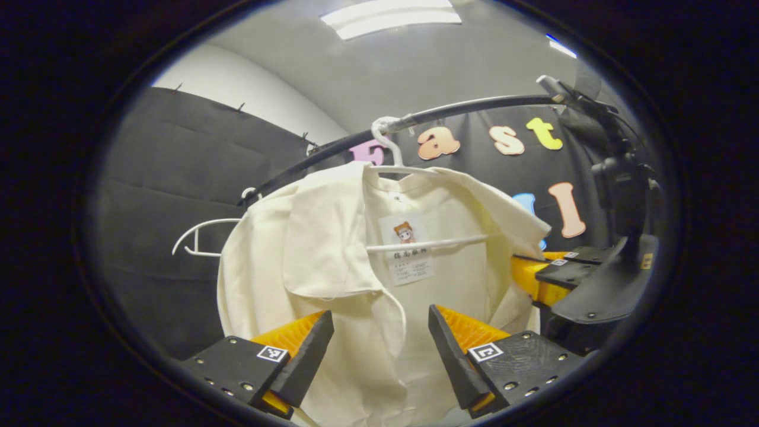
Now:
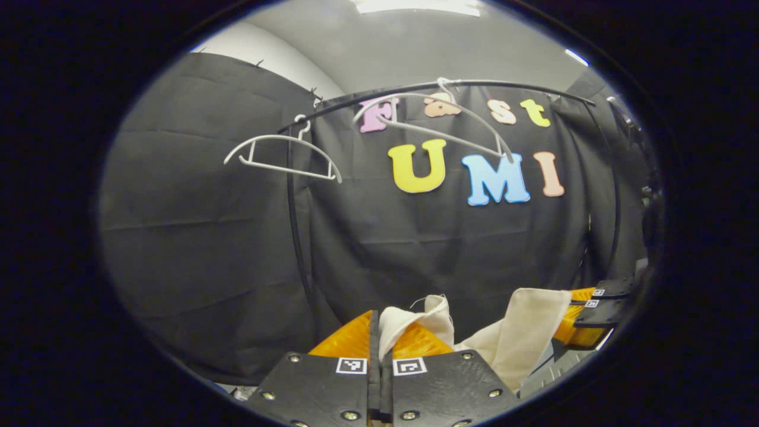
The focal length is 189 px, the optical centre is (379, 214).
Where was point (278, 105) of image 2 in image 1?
[264, 157]
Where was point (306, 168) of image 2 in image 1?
hidden
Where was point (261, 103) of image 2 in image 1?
[247, 156]
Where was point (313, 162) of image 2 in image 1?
hidden
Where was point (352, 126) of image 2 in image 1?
hidden
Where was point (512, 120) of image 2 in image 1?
[520, 148]
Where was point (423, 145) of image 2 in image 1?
hidden
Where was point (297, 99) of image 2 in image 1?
[288, 148]
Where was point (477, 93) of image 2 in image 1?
[477, 122]
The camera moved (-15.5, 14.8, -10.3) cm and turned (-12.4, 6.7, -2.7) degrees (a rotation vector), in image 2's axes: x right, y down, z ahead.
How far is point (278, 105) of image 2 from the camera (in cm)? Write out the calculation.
Match in image 1: (264, 157)
Lens distortion: too large to triangulate
Depth ≈ 90.1 cm
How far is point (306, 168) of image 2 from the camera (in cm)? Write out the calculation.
Match in image 1: hidden, so can't triangulate
Depth ≈ 112.4 cm
